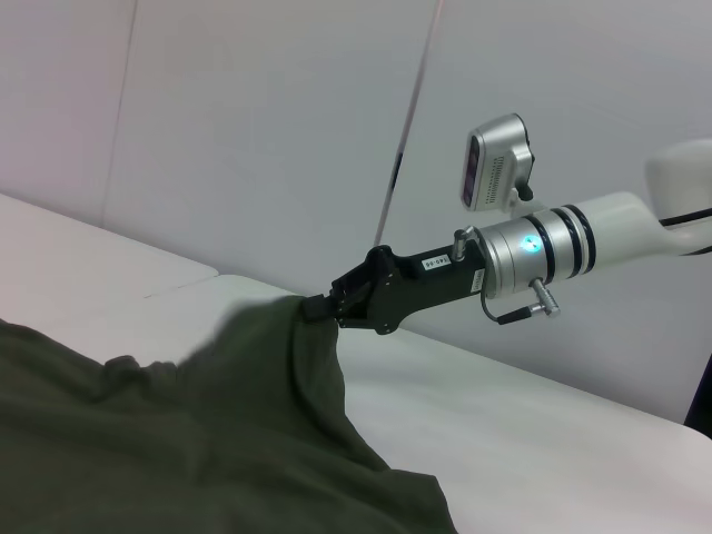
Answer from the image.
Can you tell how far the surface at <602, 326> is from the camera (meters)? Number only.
0.772
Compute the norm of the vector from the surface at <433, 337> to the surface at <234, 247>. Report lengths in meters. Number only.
0.288
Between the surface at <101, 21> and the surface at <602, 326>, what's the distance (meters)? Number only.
0.739
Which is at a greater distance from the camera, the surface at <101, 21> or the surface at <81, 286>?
surface at <101, 21>
